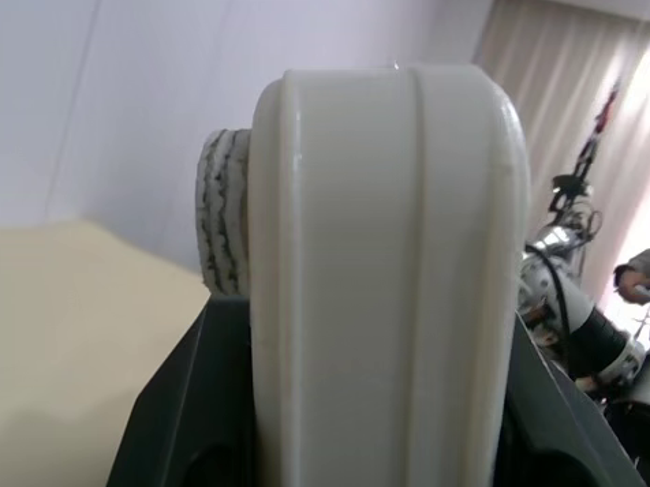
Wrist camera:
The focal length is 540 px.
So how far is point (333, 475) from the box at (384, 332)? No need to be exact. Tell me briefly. It comes to 17 millimeters.
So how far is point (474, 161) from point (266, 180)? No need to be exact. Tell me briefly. It comes to 23 millimeters.
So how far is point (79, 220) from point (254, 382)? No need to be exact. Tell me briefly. It comes to 852 millimeters.
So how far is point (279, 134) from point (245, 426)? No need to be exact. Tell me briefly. It comes to 33 millimeters.
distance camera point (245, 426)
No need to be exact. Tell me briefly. About 60 millimeters from the camera.
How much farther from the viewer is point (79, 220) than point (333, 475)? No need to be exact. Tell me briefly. Approximately 765 millimeters.
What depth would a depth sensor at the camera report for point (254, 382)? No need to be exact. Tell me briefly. Point (254, 382) sits about 62 millimeters away.
